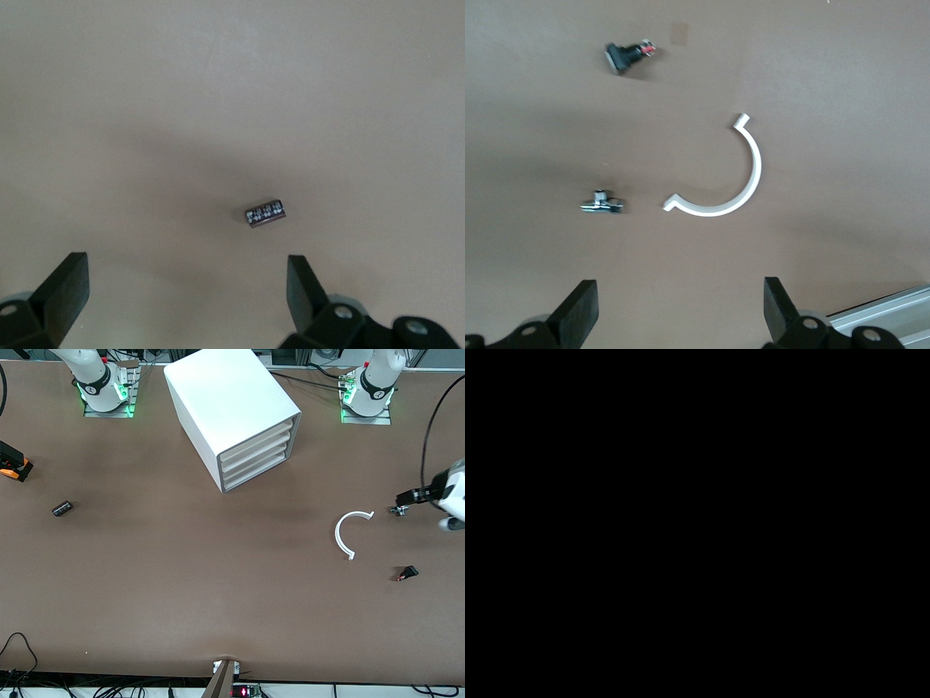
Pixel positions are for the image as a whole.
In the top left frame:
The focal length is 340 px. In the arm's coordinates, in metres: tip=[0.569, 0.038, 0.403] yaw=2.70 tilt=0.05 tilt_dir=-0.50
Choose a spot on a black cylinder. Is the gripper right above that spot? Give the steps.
Black cylinder: pixel (264, 214)
Spot straight below the gripper: (216, 147)
Offset right in the picture ≈ 0.080 m
Offset up in the picture ≈ -0.108 m
Picture right, in the arm's axes = (cos(yaw), sin(yaw)) = (cos(2.70), sin(2.70)) = (-0.904, 0.427)
Picture up, in the arm's axes = (-sin(yaw), cos(yaw)) = (-0.427, -0.904)
Move = offset right × picture right + offset up × picture up = 0.080 × (-0.904, 0.427) + (-0.108) × (-0.427, -0.904) = (-0.026, 0.132) m
New position = tip + move = (0.569, 0.038) + (-0.026, 0.132) = (0.543, 0.170) m
Distance to move = √((-0.026)² + 0.132²) = 0.135 m
Lined up (within 0.02 m)? 0.135 ≥ 0.02, so no
